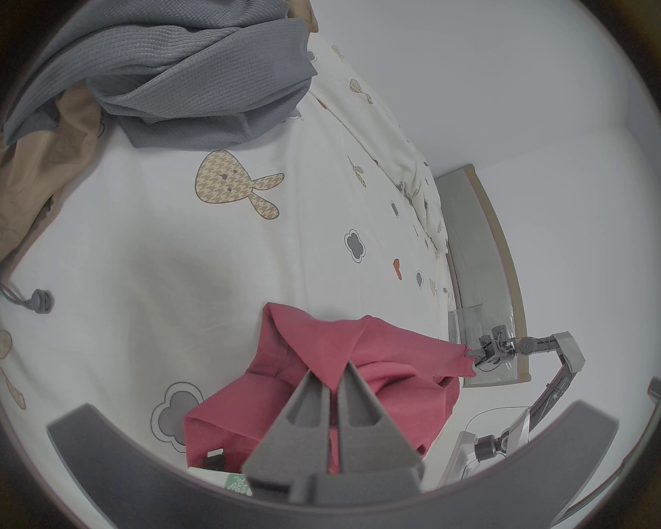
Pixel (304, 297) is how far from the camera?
~15.7 cm.
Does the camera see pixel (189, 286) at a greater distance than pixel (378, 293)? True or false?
False.
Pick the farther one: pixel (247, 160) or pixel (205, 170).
Pixel (247, 160).
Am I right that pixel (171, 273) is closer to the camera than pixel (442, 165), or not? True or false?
True.
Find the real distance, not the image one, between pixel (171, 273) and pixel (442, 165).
~155.5 cm.
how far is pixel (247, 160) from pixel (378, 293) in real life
~23.8 cm.
